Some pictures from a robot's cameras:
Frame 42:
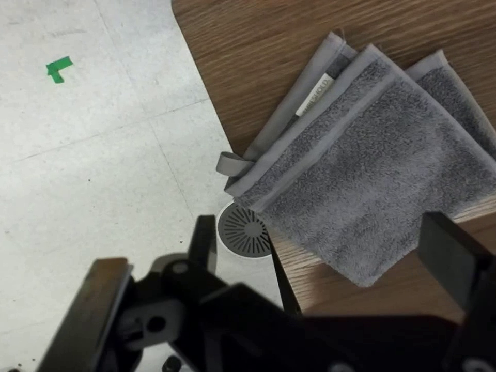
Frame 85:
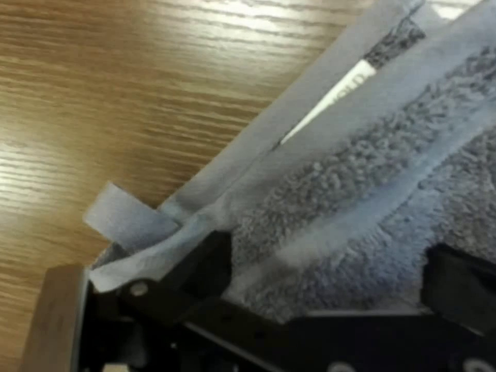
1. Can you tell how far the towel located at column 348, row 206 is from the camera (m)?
0.144 m.
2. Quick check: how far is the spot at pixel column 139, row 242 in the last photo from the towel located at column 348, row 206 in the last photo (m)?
0.087 m.
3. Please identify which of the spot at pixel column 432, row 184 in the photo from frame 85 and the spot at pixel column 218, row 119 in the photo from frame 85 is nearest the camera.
The spot at pixel column 432, row 184 in the photo from frame 85.
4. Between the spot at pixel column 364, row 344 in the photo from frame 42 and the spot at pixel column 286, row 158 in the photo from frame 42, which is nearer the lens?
The spot at pixel column 364, row 344 in the photo from frame 42.
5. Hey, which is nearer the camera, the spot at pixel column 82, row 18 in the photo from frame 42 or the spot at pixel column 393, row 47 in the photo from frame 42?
The spot at pixel column 393, row 47 in the photo from frame 42.
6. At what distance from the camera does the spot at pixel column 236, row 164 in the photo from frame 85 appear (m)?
0.152 m.
